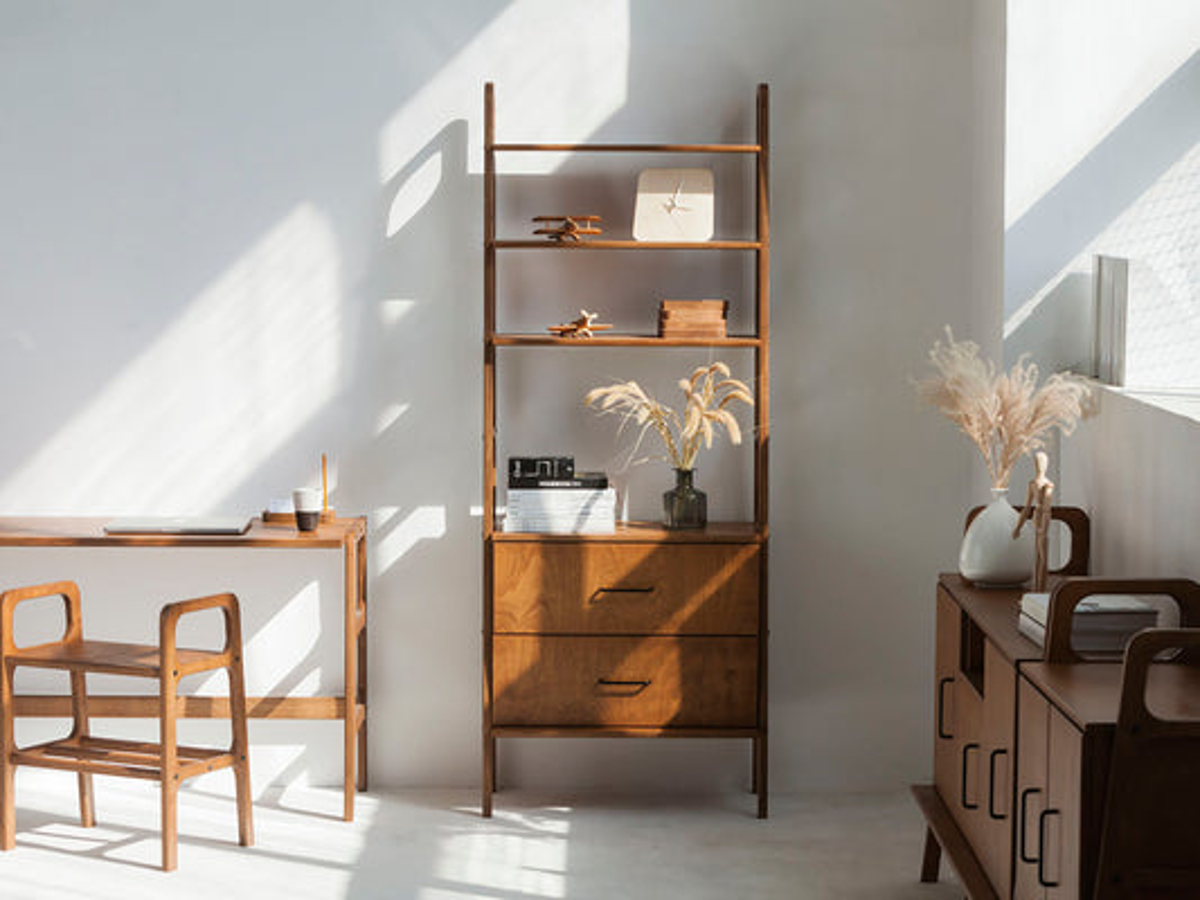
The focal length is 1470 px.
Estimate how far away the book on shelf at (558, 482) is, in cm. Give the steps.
Edge pixels: (508, 481), (609, 481)
Physical span ~ 28.8 cm
Span in pixels = 609 - 508 = 101 px
Distance from the camera = focal length * physical span / span in pixels = 1470 * 28.8 / 101 = 419.2 cm
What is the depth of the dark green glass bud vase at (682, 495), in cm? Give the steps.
Edge pixels: (683, 469), (683, 530)
Physical span ~ 17.6 cm
Span in pixels = 530 - 469 = 61 px
Distance from the camera = focal length * physical span / span in pixels = 1470 * 17.6 / 61 = 424.1 cm
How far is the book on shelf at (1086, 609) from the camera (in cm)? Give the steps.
Edge pixels: (1020, 609), (1158, 609)
Physical span ~ 26.2 cm
Span in pixels = 1158 - 1020 = 138 px
Distance from the camera = focal length * physical span / span in pixels = 1470 * 26.2 / 138 = 279.1 cm
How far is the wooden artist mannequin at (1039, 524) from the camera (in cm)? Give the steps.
Edge pixels: (1043, 450), (1033, 589)
Physical span ~ 30.6 cm
Span in pixels = sqrt((1043 - 1033)**2 + (589 - 450)**2) = 139 px
Distance from the camera = focal length * physical span / span in pixels = 1470 * 30.6 / 139 = 323.6 cm
